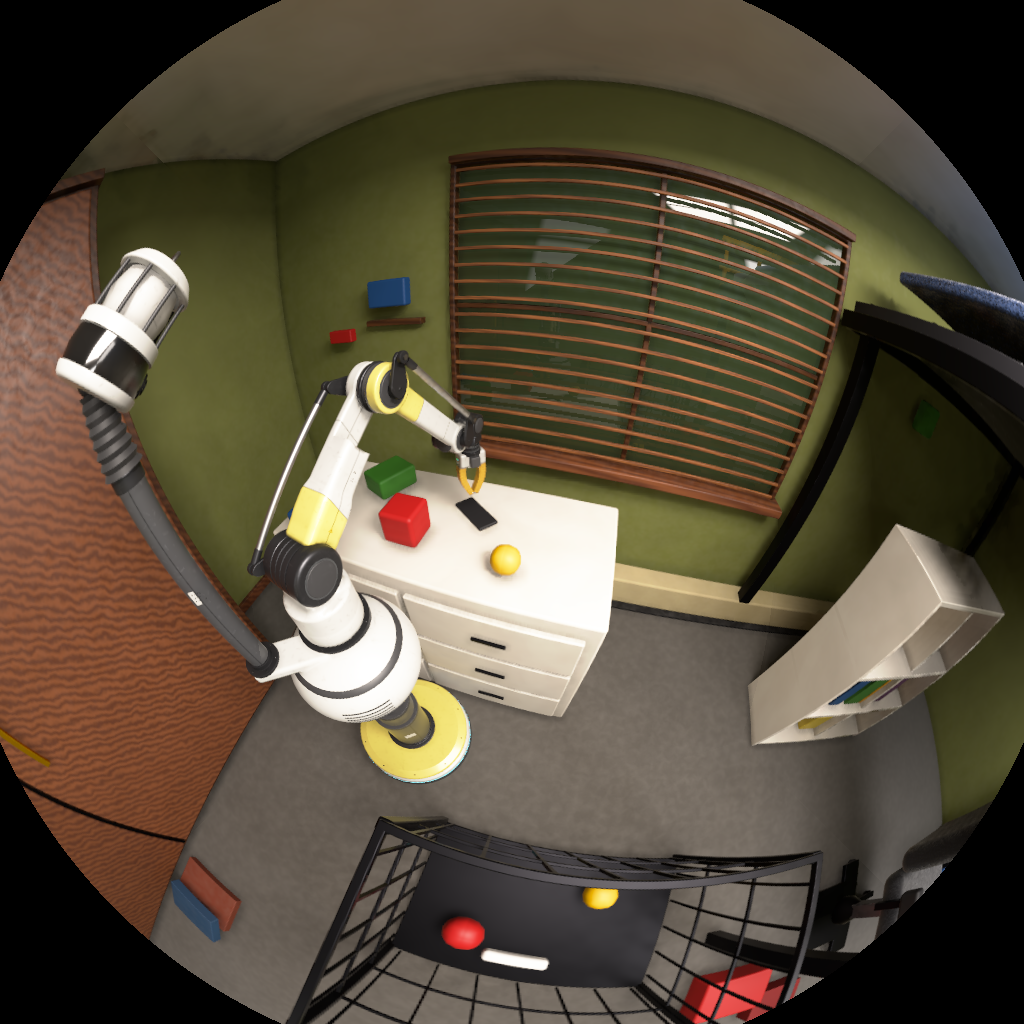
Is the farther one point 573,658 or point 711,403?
point 711,403

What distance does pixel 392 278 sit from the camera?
4.031 ft

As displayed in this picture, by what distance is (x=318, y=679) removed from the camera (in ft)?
1.83

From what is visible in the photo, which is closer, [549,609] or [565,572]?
[549,609]

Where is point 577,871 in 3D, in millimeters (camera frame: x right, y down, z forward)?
(266, 1462, 795)

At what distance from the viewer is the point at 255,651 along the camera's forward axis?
1.625 feet

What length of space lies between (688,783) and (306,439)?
311.9cm

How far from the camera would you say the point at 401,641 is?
2.211 feet

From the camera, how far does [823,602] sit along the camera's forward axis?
1605 mm

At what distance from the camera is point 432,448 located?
74.61 inches

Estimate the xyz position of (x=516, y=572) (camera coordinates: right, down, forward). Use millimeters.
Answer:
(14, 187, 1034)

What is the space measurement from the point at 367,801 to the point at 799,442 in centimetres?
260.3

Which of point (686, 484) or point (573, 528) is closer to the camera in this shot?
point (573, 528)

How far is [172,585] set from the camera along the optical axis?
0.79m

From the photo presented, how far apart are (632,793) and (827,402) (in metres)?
2.04

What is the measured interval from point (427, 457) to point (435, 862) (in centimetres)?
208.7

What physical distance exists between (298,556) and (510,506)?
881mm

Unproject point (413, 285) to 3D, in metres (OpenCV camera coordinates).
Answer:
(-0.471, -1.084, 1.321)

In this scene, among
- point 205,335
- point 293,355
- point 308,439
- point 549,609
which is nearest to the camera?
point 549,609

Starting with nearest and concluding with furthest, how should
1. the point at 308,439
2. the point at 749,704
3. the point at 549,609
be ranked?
the point at 549,609, the point at 749,704, the point at 308,439

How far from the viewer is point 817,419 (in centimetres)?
112.1

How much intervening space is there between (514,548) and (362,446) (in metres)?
1.53

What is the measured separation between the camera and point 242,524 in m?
1.66
